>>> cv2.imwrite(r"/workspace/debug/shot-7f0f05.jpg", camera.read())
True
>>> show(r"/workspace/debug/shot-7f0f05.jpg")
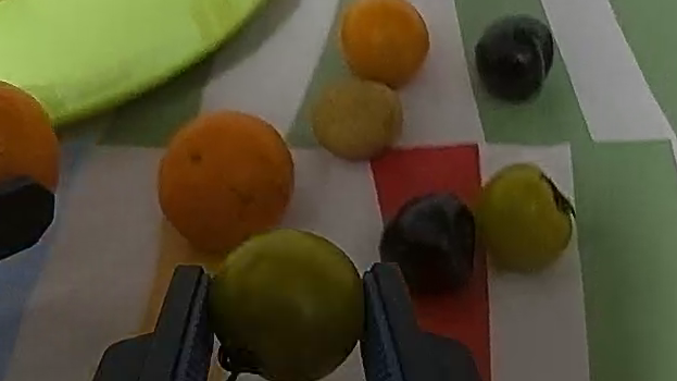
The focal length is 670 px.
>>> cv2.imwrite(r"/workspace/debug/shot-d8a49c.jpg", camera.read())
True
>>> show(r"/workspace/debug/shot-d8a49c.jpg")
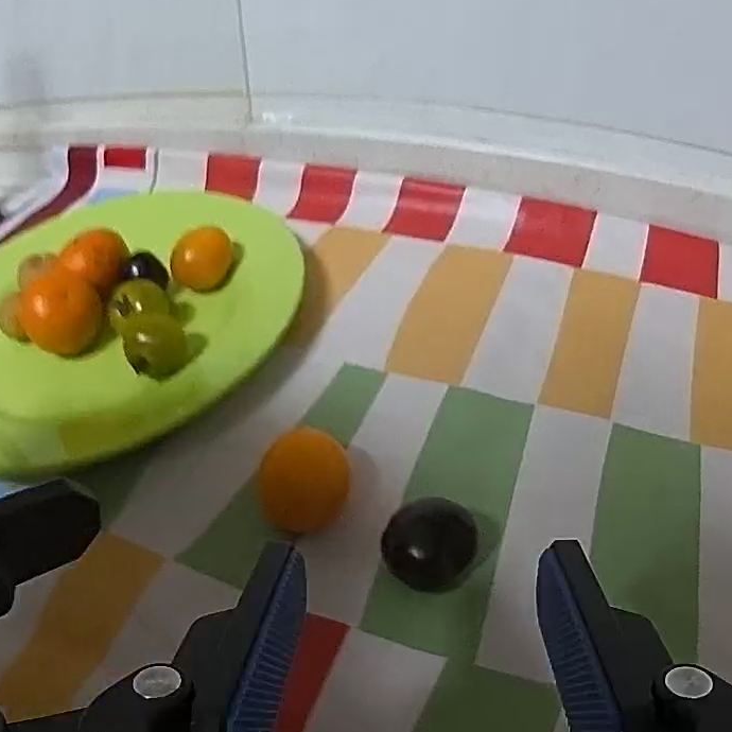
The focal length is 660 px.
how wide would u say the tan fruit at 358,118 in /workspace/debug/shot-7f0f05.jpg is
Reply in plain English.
About 3.0 centimetres, judging by the image.

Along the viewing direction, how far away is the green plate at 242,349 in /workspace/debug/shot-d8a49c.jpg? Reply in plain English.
Depth: 26.5 centimetres.

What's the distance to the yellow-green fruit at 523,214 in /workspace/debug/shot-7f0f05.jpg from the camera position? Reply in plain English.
It's 16.9 centimetres away.

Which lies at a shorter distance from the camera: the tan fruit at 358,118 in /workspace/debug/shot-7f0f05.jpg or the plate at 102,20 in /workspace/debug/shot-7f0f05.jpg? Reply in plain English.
The tan fruit.

